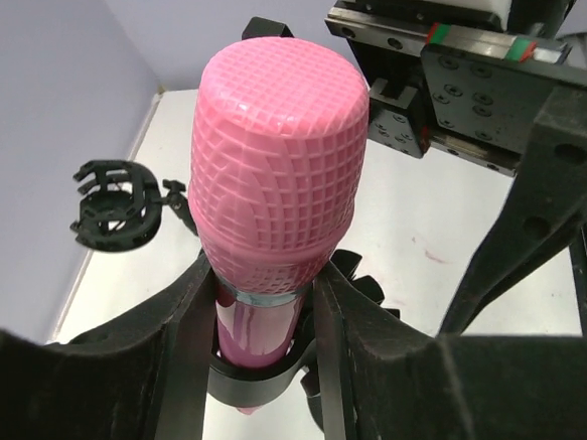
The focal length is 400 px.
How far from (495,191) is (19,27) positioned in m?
0.72

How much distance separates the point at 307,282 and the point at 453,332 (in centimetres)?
8.4

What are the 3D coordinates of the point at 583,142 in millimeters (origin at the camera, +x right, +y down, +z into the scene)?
(71, -19, 98)

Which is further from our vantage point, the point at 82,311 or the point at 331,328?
the point at 82,311

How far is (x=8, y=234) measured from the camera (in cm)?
55.2

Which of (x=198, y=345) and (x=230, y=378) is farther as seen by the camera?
(x=230, y=378)

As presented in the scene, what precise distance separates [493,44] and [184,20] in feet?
2.40

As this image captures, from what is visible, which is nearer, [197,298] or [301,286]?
[197,298]

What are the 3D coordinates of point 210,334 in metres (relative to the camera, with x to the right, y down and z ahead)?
(-0.025, 0.035, 0.121)

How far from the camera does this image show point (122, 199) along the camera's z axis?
0.45 m

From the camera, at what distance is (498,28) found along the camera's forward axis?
0.12m

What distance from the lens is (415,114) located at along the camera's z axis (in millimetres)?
173

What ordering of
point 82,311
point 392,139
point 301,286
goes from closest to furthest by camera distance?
point 301,286 < point 392,139 < point 82,311

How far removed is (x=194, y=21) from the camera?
0.72 m

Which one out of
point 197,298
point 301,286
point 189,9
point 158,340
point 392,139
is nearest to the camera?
point 158,340

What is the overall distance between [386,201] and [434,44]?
1.528 ft

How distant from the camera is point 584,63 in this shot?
604 millimetres

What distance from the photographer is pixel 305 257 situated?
4.02 inches

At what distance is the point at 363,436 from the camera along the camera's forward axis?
0.07 metres

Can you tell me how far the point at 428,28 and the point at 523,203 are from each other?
0.210ft

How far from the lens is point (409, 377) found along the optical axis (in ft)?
0.14

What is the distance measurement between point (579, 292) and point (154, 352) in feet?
1.75

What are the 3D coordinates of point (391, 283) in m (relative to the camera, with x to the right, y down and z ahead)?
(0.127, 0.083, 0.518)
